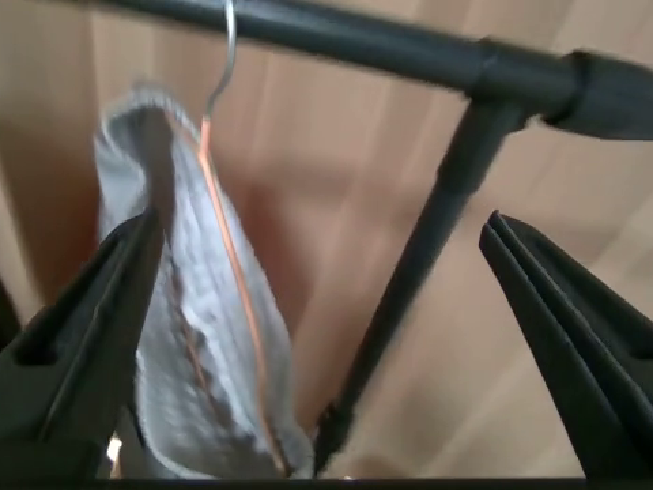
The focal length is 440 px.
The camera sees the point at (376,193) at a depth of 490mm.
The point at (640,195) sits 530mm from the camera.
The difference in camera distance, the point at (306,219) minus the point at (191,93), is 113mm.
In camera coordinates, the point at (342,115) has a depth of 422mm.
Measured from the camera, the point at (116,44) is 367mm away.
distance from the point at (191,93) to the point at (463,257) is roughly 381mm
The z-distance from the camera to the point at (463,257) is 577mm.
